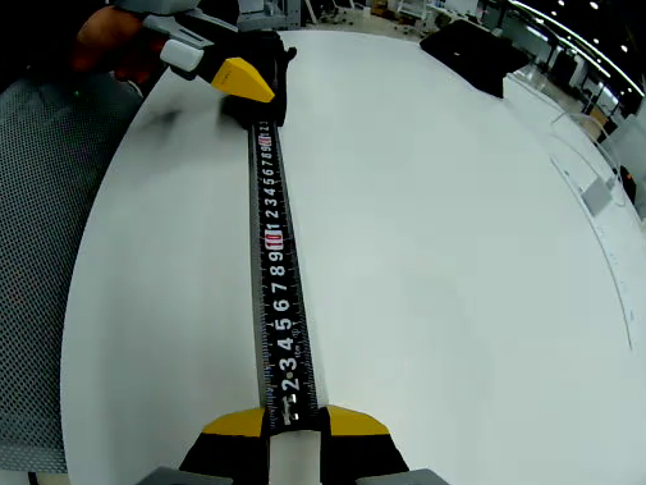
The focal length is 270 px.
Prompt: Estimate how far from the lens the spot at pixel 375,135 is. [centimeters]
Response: 22.6 cm

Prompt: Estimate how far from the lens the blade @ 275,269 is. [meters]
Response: 0.145 m

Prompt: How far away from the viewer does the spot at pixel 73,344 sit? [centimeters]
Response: 10.8 cm

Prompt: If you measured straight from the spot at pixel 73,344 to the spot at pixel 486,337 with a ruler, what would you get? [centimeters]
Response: 26.7 cm

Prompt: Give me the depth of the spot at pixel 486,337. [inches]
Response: 5.6 in

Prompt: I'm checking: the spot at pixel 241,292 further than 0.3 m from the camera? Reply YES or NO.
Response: NO

